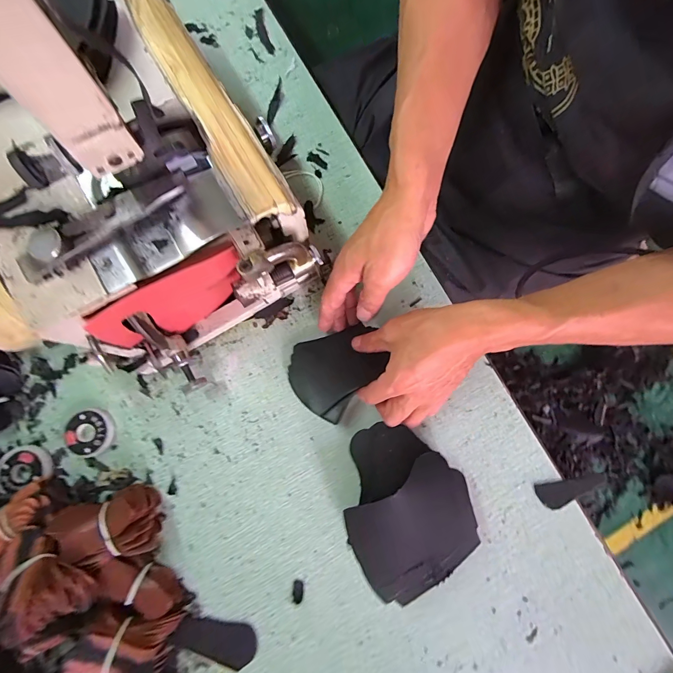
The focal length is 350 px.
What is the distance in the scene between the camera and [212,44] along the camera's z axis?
45.7 cm

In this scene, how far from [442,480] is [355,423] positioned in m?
0.101

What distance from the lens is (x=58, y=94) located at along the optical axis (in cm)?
17.2

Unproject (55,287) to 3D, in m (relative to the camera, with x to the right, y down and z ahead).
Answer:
(-0.203, -0.035, 0.252)

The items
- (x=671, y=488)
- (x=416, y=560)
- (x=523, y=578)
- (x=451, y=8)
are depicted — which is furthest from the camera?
(x=671, y=488)

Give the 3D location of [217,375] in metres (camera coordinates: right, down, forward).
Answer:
(-0.132, 0.043, 0.386)

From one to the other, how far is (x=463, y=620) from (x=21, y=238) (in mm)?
505

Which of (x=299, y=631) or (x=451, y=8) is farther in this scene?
(x=299, y=631)

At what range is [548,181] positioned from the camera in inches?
12.44

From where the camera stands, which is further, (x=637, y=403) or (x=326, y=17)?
(x=326, y=17)

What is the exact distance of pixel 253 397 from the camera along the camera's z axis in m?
0.382

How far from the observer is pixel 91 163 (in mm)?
206

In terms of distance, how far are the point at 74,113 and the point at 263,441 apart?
0.999 ft

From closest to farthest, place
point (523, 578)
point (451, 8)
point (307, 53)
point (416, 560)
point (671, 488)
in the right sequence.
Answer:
point (451, 8), point (416, 560), point (523, 578), point (671, 488), point (307, 53)

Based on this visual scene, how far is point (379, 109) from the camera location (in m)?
0.435

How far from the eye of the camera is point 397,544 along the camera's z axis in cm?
31.3

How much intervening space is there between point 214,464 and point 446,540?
240 mm

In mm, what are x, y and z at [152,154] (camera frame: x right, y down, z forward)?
(-127, -126, 241)

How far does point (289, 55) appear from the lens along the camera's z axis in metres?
0.453

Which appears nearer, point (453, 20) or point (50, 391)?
point (453, 20)

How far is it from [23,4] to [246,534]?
1.310 ft

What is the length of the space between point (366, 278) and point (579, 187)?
201 millimetres

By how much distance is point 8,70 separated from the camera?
0.155 metres
